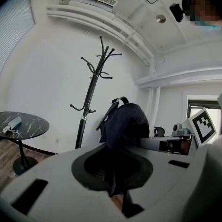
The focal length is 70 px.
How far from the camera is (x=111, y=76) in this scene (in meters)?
1.29

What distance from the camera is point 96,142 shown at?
1.22m

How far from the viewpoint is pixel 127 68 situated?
147.2 cm

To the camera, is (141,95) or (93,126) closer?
(93,126)

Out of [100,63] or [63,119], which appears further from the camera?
[63,119]

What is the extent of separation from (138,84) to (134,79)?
0.692 feet

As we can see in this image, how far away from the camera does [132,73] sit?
5.119ft

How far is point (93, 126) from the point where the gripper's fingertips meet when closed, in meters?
1.14

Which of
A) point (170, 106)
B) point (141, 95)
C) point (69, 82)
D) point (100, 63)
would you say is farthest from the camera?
point (141, 95)

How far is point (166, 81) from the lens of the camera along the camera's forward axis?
3.576 ft

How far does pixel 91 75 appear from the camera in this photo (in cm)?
109.7

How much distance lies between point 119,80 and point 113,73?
20.5 cm

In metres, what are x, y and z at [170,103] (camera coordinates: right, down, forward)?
(1.320, -0.175, 1.159)

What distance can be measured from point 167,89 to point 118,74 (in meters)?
1.22

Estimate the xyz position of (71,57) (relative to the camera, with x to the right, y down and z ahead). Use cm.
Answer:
(-72.0, -99.0, 87.7)

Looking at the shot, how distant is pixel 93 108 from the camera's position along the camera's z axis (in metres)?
1.16

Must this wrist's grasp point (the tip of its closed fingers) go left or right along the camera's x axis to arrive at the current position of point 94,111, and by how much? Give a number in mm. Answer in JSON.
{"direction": "left", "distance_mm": 167}

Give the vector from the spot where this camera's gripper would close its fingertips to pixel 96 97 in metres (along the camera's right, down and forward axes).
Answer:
(-0.280, -0.305, 1.060)

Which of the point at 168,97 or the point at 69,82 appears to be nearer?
the point at 69,82

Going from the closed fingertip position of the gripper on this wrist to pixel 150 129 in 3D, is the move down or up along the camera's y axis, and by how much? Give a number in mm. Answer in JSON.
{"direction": "down", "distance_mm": 351}

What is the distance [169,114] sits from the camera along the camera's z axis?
45.08 inches

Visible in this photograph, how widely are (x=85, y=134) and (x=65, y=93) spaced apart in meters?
0.80

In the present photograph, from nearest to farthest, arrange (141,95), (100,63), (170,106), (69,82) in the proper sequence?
(100,63), (69,82), (170,106), (141,95)

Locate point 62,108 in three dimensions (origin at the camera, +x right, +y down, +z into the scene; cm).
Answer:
(-78.5, -4.5, 91.9)

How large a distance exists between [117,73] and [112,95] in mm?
554

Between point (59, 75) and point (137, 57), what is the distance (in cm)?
215.7

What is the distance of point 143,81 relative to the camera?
1468 mm
